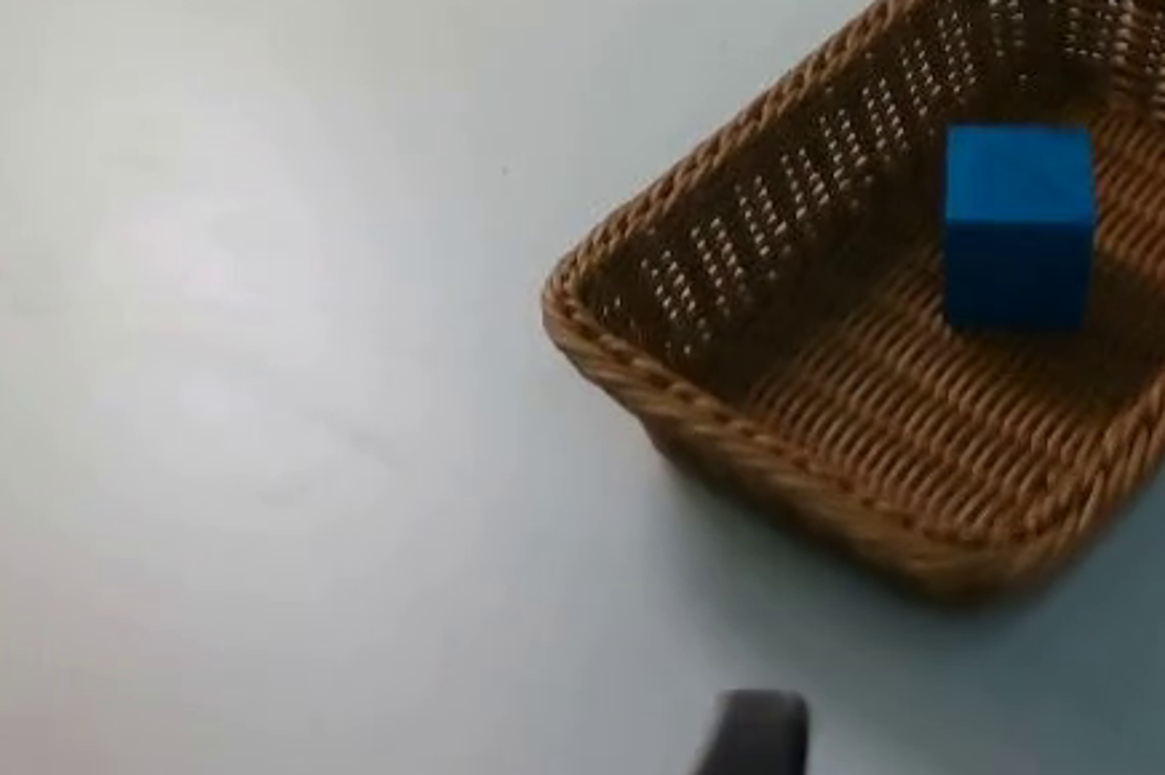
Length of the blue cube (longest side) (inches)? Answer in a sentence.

Judging from the image, the blue cube is about 2.7 inches long.

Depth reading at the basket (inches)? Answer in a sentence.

The distance between the lens and the basket is 22.8 inches.

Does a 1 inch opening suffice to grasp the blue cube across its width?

no

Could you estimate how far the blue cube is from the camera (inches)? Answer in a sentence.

The depth of the blue cube is 21.3 inches.

